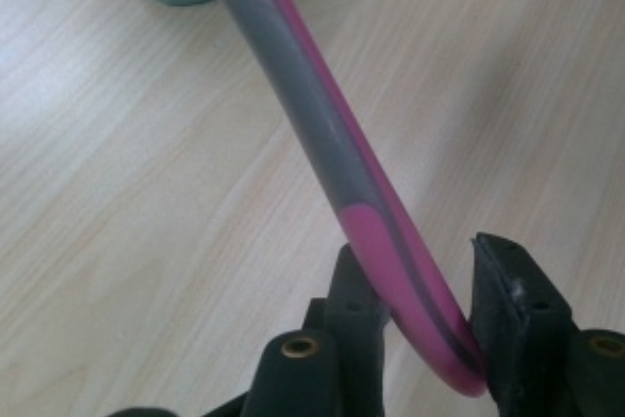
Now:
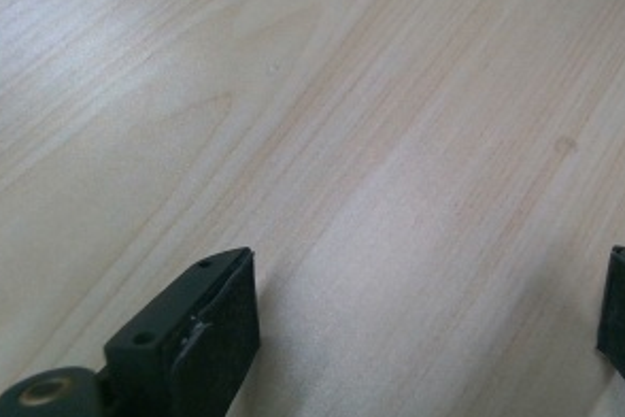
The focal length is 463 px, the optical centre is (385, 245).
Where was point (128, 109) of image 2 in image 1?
[2, 380]
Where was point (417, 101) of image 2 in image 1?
[249, 348]
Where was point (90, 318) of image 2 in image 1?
out of view
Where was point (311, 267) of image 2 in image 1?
out of view
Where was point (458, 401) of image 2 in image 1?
out of view
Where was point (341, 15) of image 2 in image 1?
[186, 261]
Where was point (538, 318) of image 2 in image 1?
out of view
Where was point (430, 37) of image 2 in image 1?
[262, 277]
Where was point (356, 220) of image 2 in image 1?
out of view
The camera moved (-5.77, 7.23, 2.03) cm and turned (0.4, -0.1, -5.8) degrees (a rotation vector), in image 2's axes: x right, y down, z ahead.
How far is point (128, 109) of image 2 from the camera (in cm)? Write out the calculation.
Same point in image 1: (2, 380)
Lens distortion: small
With the camera's turn undone = (2, 380) rotated by (-0.4, 0.1, 5.8) degrees = (-9, 344)
Disparity in y = 344 − 109 = 235 px
Pixels from centre = 344 − 245 = 99 px
Depth = (focal length × move down − pixels from centre × move ahead) / disparity = (463 × 7.23 − 99 × 2.03) / 235 = (3347.49 − 200.97) / 235 = 3146.52 / 235 = 13.4 cm
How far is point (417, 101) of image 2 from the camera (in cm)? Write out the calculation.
Same point in image 1: (249, 348)
Lens distortion: small
With the camera's turn undone = (249, 348) rotated by (-0.4, 0.1, 5.8) degrees = (240, 337)
Disparity in y = 337 − 101 = 236 px
Pixels from centre = 337 − 245 = 92 px
Depth = (focal length × move down − pixels from centre × move ahead) / disparity = (463 × 7.23 − 92 × 2.03) / 236 = (3347.49 − 186.76) / 236 = 3160.73 / 236 = 13.4 cm
